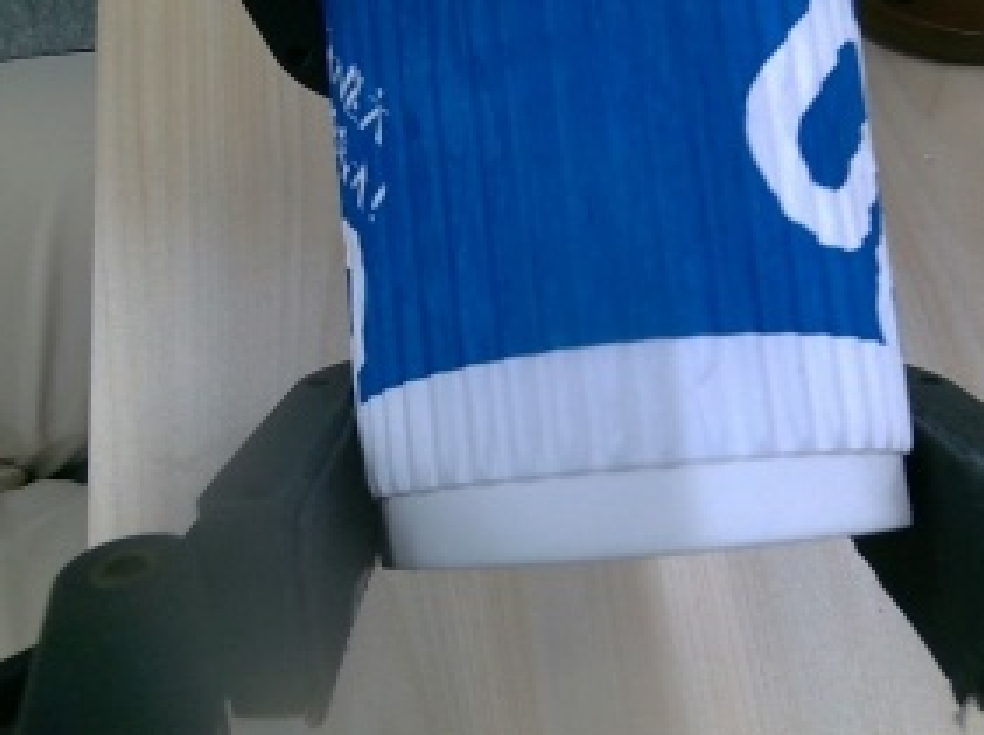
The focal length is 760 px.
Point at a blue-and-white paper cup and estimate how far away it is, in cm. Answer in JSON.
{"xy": [632, 390], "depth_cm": 6.4}
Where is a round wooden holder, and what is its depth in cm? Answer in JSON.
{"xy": [961, 22], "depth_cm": 20.3}
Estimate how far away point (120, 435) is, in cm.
19.8
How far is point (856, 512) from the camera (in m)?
0.069
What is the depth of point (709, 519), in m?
0.063
